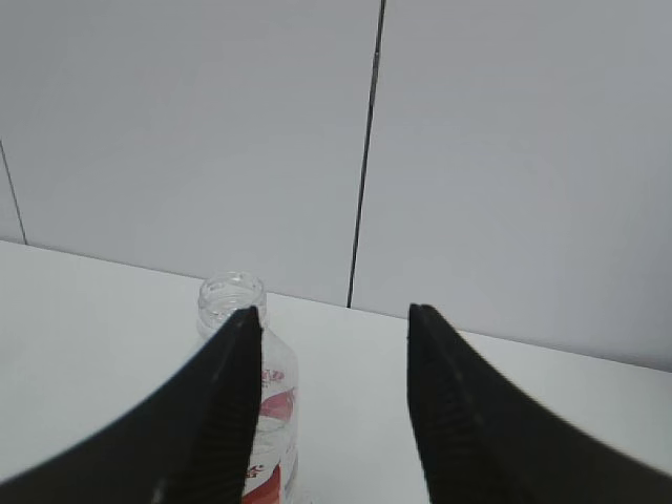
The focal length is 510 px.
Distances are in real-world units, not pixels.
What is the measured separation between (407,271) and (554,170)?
0.551 feet

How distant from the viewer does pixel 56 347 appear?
1.559ft

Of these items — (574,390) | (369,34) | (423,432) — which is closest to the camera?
(423,432)

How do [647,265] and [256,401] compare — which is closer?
[256,401]

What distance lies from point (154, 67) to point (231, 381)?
1.401ft

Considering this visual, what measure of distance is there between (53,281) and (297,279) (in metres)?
0.260

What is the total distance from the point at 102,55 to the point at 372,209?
278mm

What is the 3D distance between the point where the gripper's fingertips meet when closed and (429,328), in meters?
0.027

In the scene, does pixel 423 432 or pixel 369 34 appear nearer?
pixel 423 432

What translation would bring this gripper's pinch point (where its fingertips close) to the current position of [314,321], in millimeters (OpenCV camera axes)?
(-24, 67, 417)

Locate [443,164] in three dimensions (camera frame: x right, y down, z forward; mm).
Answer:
(92, -60, 451)

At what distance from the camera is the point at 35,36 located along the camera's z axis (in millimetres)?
462

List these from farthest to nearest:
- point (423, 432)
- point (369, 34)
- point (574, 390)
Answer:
point (574, 390) → point (369, 34) → point (423, 432)

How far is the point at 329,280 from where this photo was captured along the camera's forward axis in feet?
1.794

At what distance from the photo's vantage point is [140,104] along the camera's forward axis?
0.479 meters

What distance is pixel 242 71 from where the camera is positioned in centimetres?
44.1

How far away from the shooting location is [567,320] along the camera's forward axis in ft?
1.692

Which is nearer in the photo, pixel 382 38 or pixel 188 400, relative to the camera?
pixel 188 400

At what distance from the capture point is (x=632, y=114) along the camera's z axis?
1.318ft

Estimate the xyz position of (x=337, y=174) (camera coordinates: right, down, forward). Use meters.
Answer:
(-0.001, -0.054, 0.476)

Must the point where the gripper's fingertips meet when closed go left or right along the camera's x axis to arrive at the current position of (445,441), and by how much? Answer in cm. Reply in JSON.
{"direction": "right", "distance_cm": 1.9}

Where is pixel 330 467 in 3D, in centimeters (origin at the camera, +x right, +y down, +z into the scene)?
(-0.6, 17.9, 39.6)

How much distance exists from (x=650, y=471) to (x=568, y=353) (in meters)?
0.521

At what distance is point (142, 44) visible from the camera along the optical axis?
1.464 feet

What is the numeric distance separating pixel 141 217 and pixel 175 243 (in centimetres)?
4.4

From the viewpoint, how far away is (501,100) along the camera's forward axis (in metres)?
0.413

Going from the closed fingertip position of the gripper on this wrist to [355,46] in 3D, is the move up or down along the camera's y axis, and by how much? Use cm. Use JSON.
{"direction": "up", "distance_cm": 17.3}
